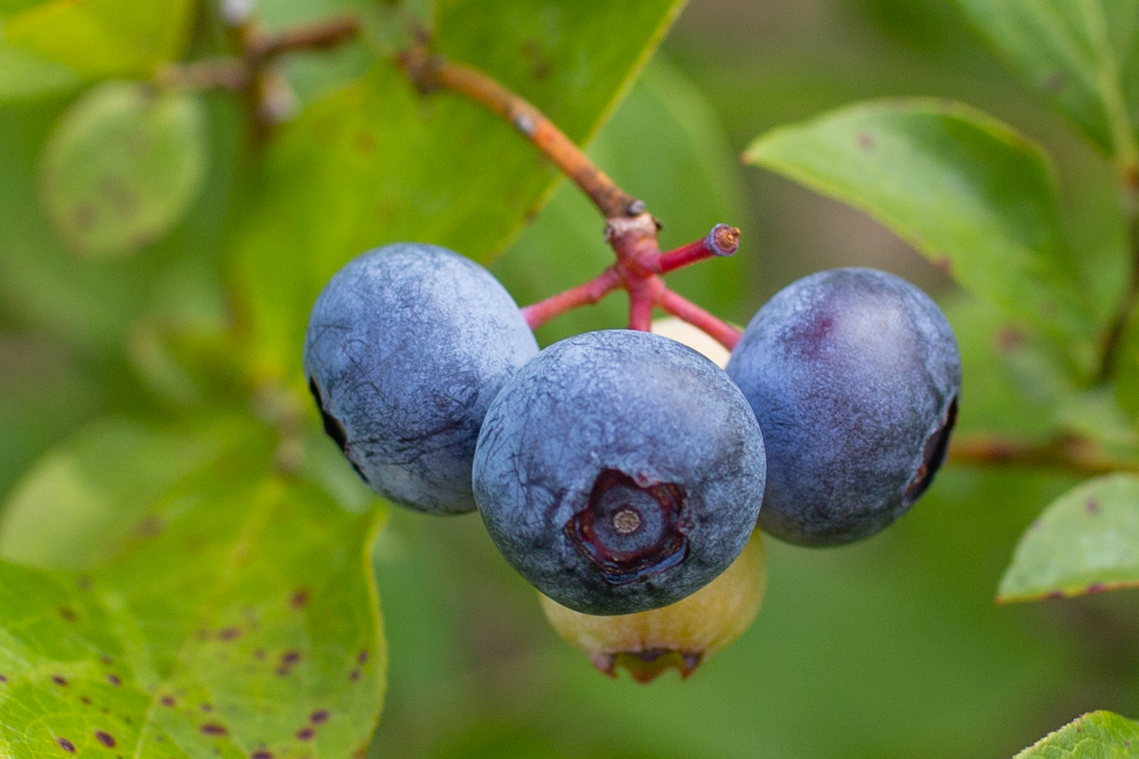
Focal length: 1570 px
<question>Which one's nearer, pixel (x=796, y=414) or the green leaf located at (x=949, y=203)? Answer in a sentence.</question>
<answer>The nearer to the camera, of pixel (x=796, y=414) and the green leaf located at (x=949, y=203), is pixel (x=796, y=414).</answer>
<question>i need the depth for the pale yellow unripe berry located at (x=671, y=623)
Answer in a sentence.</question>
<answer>From where the picture was taken, the pale yellow unripe berry located at (x=671, y=623) is about 0.086 meters away.</answer>
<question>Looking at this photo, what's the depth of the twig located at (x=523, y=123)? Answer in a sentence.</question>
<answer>The range from the camera to the twig located at (x=523, y=123) is 0.093 meters.</answer>
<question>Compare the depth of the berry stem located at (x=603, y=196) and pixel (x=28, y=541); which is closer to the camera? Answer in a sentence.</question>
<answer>Between the berry stem located at (x=603, y=196) and pixel (x=28, y=541), the one closer to the camera is the berry stem located at (x=603, y=196).</answer>
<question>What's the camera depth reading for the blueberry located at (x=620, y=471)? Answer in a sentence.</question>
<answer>From the viewpoint of this photo, the blueberry located at (x=620, y=471) is 0.074 meters away.</answer>
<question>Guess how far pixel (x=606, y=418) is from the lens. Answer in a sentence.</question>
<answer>Pixel (x=606, y=418) has a depth from the camera of 0.074 meters.</answer>
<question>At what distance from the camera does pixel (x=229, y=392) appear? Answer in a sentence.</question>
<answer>The camera depth at pixel (x=229, y=392) is 0.131 meters.</answer>
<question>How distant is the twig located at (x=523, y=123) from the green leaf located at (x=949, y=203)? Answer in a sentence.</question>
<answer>From the green leaf located at (x=949, y=203) to the twig located at (x=523, y=123) it is 0.031 meters.</answer>
